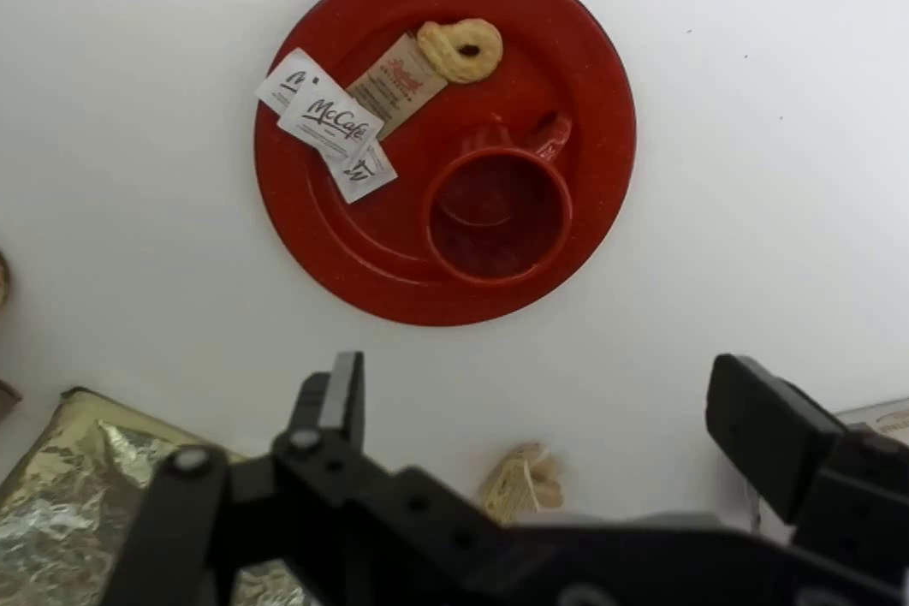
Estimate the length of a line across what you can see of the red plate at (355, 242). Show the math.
Actual size ≈ 26.0 cm
Edges: (256, 163), (632, 163)
Size in the image = 632 - 256 = 376 px
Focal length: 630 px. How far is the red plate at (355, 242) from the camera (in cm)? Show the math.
Distance = focal length · actual size / size in the image = 630 · 26.0 / 376 = 43.6 cm
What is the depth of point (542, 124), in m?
0.428
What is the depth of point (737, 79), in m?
0.418
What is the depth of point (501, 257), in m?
0.444
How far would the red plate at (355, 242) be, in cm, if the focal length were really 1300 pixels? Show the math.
Distance = focal length · actual size / size in the image = 1300 · 26.0 / 376 = 89.9 cm
